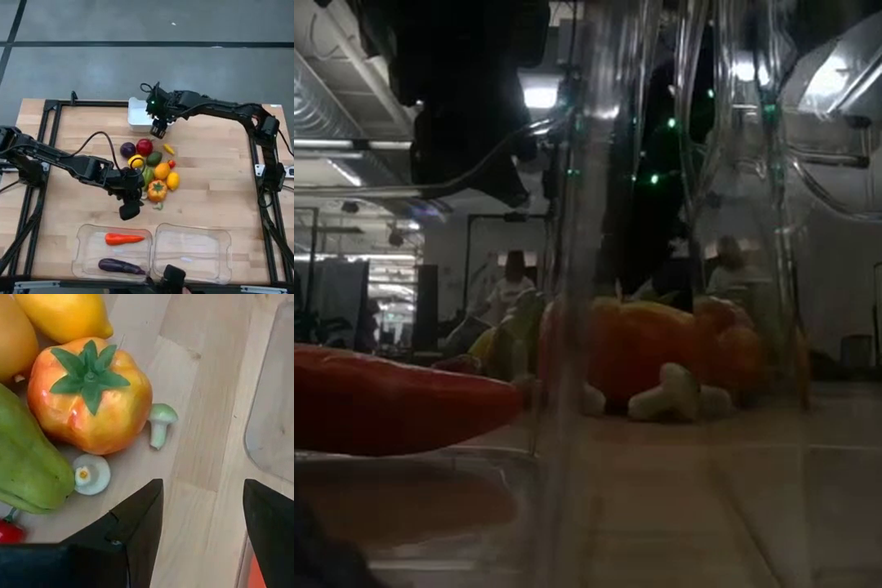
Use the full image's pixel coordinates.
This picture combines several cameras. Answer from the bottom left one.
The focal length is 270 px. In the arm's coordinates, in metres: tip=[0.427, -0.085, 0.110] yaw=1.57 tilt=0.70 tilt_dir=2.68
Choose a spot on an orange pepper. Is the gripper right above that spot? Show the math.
Orange pepper: at (89, 397)
Going straight down, the gripper lands at: (143, 503)
Offset right in the picture ≈ -0.049 m
Offset up in the picture ≈ 0.059 m
Picture right, in the arm's axes = (cos(yaw), sin(yaw)) = (cos(1.57), sin(1.57)) = (0.001, 1.000)
Picture up, in the arm's axes = (-sin(yaw), cos(yaw)) = (-1.000, 0.001)
Move = offset right × picture right + offset up × picture up = -0.049 × (0.001, 1.000) + 0.059 × (-1.000, 0.001) = (-0.059, -0.049) m
New position = tip + move = (0.427, -0.085) + (-0.059, -0.049) = (0.368, -0.134) m
Distance to move = √((-0.059)² + (-0.049)²) = 0.077 m
Lined up (within 0.02 m)? 0.077 ≥ 0.02, so no
